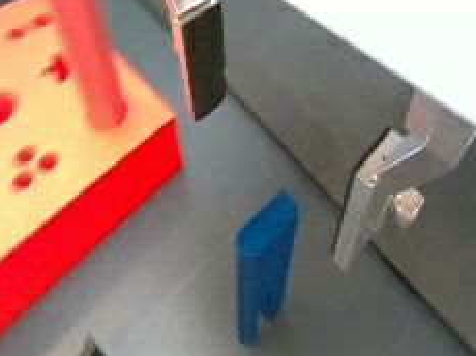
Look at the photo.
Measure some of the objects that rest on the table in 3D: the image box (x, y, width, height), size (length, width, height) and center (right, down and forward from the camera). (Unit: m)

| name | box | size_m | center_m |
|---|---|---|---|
| blue plastic block | [236, 190, 64, 154] | [0.039, 0.017, 0.100] | [0.016, 0.060, 0.206] |

